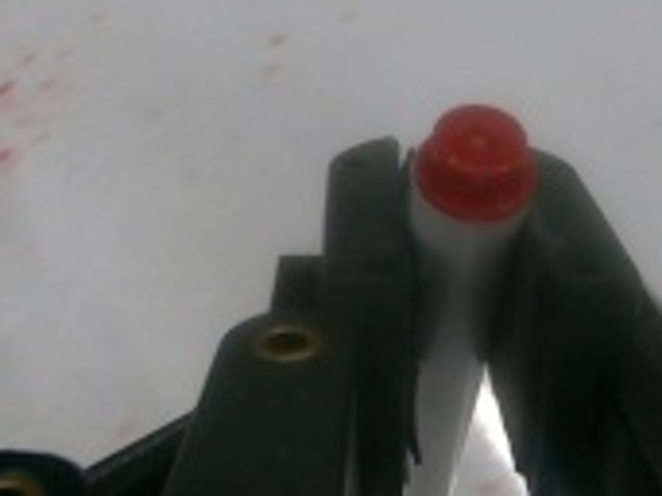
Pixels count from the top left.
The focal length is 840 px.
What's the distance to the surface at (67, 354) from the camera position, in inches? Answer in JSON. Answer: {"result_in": 7.6}
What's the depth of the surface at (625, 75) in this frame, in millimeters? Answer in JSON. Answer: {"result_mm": 247}
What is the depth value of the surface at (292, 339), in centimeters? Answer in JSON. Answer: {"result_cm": 7.6}
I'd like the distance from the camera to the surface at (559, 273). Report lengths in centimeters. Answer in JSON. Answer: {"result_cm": 7.8}
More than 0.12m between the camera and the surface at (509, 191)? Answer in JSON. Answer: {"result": false}
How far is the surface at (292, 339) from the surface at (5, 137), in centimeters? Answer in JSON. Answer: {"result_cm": 17.4}
